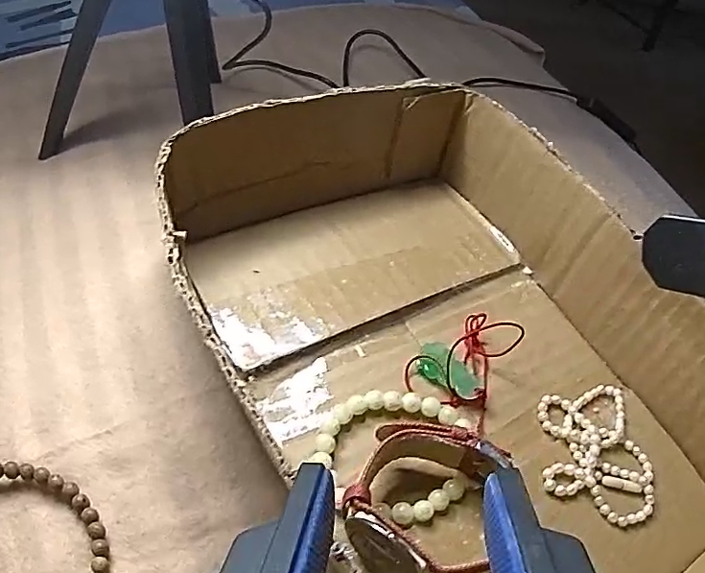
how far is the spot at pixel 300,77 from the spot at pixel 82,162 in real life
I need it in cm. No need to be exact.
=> 16
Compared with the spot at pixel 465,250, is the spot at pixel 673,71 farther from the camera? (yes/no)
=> Yes.
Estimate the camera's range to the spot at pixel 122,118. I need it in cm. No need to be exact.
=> 34
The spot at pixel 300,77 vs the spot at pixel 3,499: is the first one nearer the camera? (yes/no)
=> No.
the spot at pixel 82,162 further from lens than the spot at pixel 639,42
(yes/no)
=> No.
